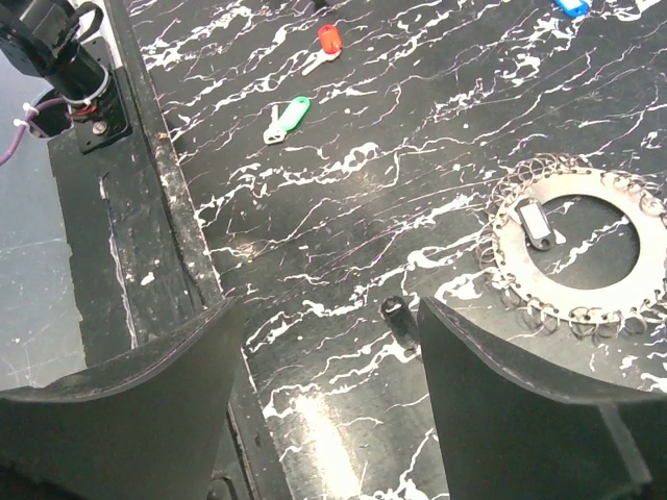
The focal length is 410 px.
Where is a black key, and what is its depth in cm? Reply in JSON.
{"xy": [398, 318], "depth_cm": 34.8}
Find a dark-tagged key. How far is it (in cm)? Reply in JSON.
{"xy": [535, 224], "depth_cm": 34.9}
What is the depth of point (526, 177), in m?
0.375
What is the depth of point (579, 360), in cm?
31.0
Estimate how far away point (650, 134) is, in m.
0.366
